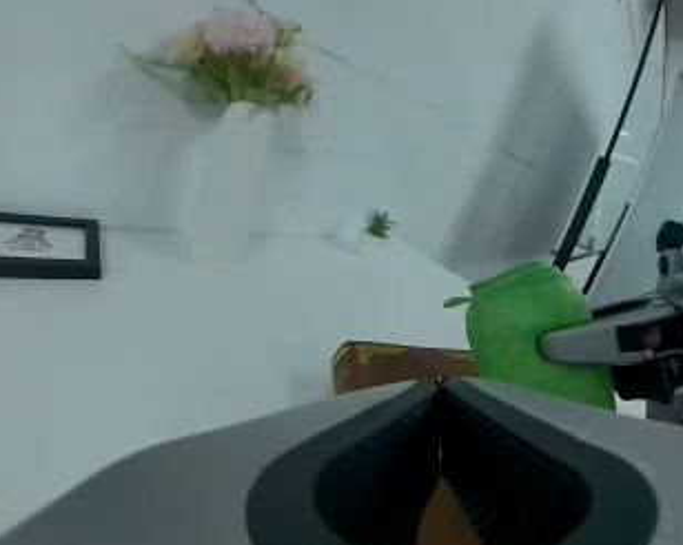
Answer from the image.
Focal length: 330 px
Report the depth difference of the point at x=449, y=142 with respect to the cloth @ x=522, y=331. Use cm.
48.8 centimeters
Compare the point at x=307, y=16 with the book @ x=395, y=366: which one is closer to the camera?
The book @ x=395, y=366
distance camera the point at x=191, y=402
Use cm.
26.8 centimeters
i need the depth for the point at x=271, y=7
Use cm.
37.5 centimeters
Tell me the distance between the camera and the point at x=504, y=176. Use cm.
97.8 centimeters
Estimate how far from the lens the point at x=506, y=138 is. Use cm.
87.5 centimeters
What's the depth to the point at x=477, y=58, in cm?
62.9 centimeters
